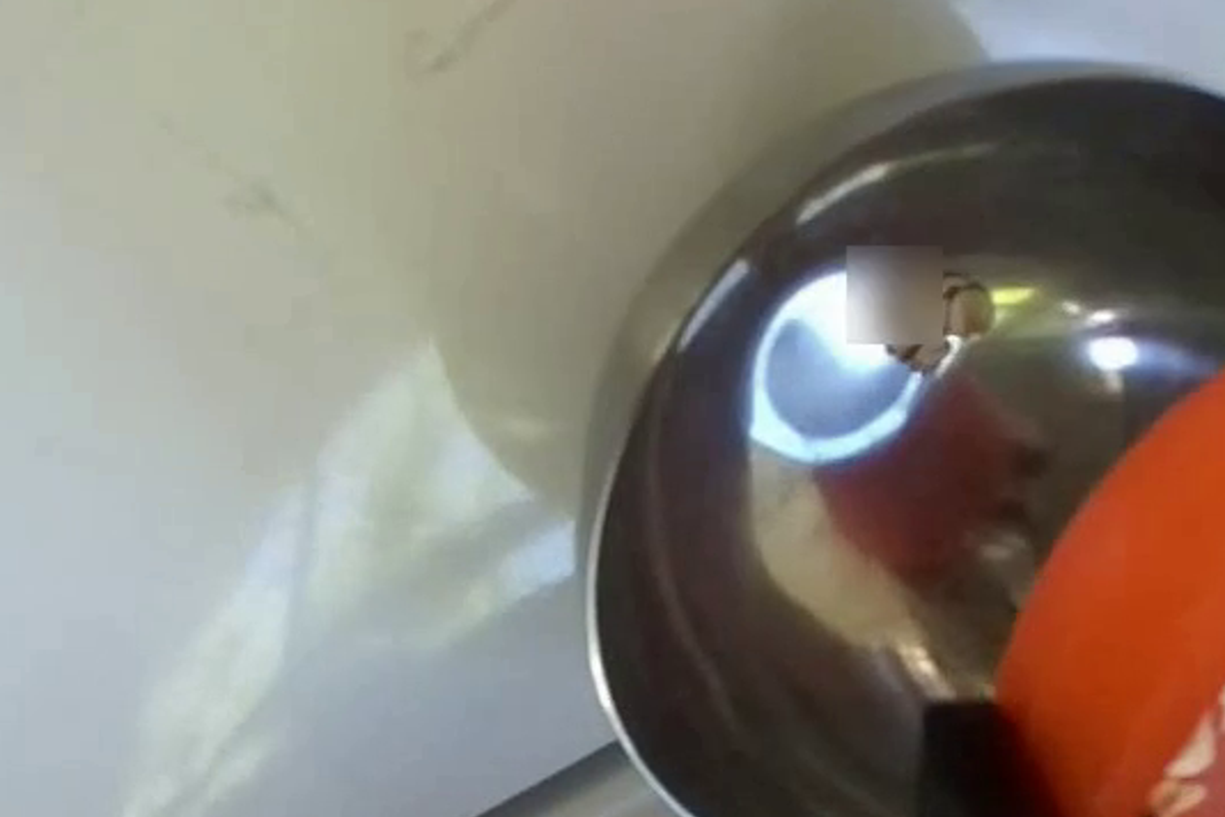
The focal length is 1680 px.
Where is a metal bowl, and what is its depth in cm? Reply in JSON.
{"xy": [843, 485], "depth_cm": 26.4}
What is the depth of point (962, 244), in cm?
24.7
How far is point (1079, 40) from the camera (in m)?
0.26
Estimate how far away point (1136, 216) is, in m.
0.23
